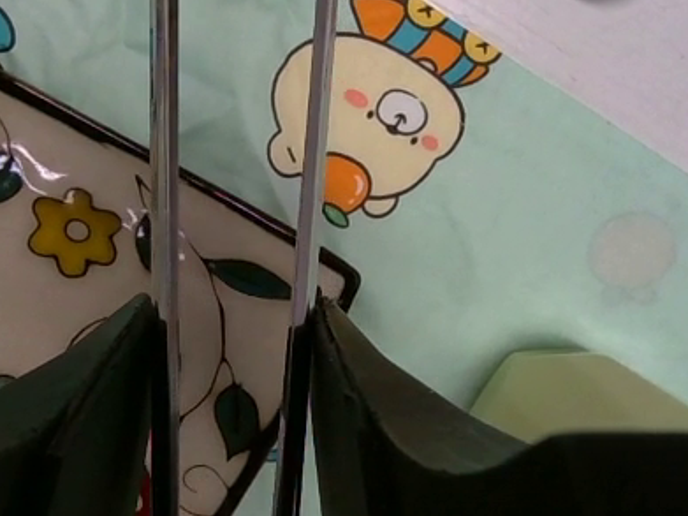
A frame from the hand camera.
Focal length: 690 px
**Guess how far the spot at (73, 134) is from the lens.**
Around 22.8 cm.

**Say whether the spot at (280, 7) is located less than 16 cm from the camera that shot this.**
No

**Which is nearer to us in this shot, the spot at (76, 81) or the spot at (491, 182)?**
The spot at (76, 81).

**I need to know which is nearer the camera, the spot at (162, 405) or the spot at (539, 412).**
Closer: the spot at (162, 405)

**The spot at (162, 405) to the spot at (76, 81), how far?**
Around 14.9 cm.

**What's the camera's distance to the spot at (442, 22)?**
Estimated at 25.6 cm.

